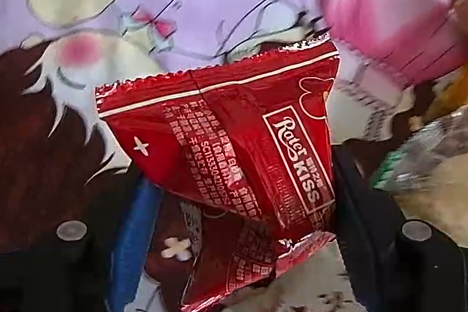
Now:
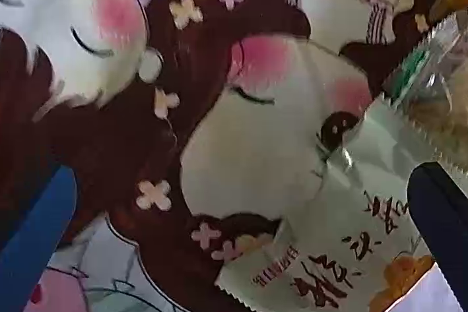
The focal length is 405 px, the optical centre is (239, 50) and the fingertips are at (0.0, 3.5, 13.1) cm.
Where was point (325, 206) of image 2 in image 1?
[309, 269]
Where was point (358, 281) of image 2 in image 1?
out of view
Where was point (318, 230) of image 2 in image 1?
[301, 287]
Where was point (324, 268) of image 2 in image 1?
out of view
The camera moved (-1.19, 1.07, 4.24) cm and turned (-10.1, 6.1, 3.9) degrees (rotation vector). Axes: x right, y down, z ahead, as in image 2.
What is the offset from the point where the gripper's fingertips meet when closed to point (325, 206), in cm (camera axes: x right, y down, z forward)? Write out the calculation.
Same point in image 1: (309, 269)
Lens distortion: too large to triangulate
Estimated depth ≈ 12.9 cm
Right of the camera ≈ 3.0 cm
Down from the camera ≈ 5.3 cm
From the fingertips = (right, down, depth) - fingertips = (3.0, 5.3, 12.9) - (0.0, 3.5, 13.1) = (3.0, 1.8, -0.2) cm
Between the fingers? maybe
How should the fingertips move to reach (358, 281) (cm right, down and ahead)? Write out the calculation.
Same point in image 1: out of view, so can't triangulate
Estimated depth ≈ 12.1 cm
Right of the camera ≈ 4.2 cm
Down from the camera ≈ 8.1 cm
From the fingertips = (right, down, depth) - fingertips = (4.2, 8.1, 12.1) - (0.0, 3.5, 13.1) = (4.2, 4.6, -1.0) cm
Between the fingers? no
